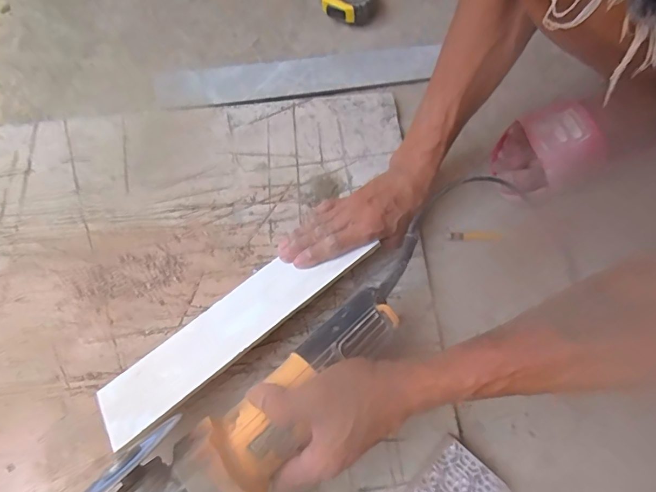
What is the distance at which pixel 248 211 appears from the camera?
1.569ft

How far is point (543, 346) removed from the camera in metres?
0.290

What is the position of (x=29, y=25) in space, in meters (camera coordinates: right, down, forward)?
(-0.397, -0.293, 0.556)

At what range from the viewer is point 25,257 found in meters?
0.448

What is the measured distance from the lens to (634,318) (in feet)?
0.894

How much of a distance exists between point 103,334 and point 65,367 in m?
0.045

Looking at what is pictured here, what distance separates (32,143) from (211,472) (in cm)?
43.4

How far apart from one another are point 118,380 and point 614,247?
1.738 ft

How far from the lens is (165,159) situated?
49.5cm

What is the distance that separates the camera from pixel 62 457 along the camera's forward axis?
0.380 metres

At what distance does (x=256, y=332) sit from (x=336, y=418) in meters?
0.120

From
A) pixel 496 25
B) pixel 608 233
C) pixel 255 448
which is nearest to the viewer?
pixel 255 448

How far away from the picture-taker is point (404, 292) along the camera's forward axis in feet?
1.455

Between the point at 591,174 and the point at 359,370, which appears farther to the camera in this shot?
the point at 591,174

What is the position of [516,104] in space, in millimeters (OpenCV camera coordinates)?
(262, -197, 602)

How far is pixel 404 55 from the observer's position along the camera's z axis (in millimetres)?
572

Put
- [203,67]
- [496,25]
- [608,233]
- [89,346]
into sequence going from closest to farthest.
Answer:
1. [496,25]
2. [89,346]
3. [608,233]
4. [203,67]

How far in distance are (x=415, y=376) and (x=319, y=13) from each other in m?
0.501

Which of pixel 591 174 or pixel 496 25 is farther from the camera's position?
pixel 591 174

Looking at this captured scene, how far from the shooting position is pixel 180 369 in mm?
384

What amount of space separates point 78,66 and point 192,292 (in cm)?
36.7

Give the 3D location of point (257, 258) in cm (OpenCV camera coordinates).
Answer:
(-7.7, 1.4, 45.7)

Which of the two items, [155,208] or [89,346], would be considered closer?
[89,346]
